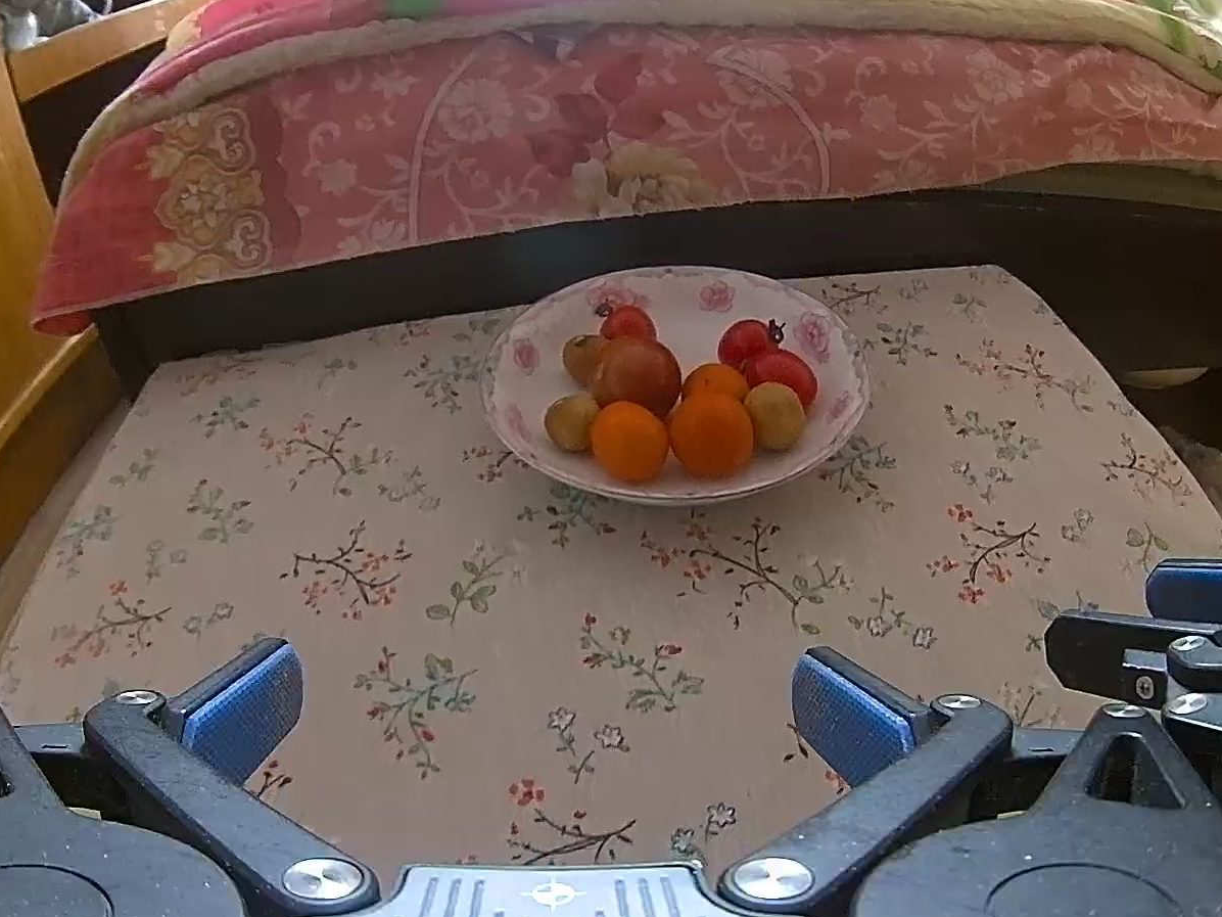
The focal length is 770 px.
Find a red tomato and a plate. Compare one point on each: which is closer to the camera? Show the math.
Red tomato: at (778, 365), depth ~ 33.7 cm
Plate: at (693, 305), depth ~ 40.7 cm
Depths: 33.7 < 40.7
Closer to the camera: red tomato
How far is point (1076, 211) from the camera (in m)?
0.415
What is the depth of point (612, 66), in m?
0.390
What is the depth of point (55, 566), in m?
0.330
